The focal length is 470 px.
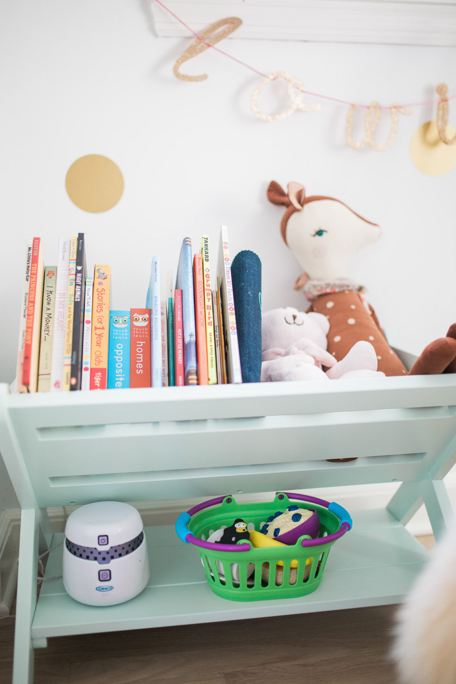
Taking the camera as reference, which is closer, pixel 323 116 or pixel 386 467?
pixel 386 467

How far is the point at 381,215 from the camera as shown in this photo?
1.31 m

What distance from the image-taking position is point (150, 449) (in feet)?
2.70

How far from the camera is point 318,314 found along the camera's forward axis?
1.19m

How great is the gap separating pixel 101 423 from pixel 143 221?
2.10ft

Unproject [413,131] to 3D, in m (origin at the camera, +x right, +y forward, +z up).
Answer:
(0.52, 1.29, 0.58)

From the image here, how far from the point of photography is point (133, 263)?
1223 millimetres

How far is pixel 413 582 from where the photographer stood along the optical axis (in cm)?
95

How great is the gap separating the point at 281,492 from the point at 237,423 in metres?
0.30

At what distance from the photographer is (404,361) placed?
1171 mm

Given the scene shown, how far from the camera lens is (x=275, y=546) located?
841 mm

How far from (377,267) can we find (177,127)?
0.67 meters

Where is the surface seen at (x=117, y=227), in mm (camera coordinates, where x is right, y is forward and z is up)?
(-286, 1208, 298)

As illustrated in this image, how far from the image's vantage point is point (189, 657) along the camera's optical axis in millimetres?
939

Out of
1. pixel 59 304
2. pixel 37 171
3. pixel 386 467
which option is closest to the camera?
pixel 59 304

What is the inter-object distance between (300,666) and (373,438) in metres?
0.48

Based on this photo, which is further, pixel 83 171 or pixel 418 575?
pixel 83 171

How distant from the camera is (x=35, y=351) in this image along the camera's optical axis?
30.6 inches

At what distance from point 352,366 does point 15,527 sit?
3.15 feet

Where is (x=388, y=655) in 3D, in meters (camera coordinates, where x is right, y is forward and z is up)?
(0.33, 0.95, -0.64)

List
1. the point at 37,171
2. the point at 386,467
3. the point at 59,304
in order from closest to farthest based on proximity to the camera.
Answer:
the point at 59,304
the point at 386,467
the point at 37,171

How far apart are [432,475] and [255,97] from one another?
39.4 inches

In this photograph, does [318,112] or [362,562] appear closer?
[362,562]
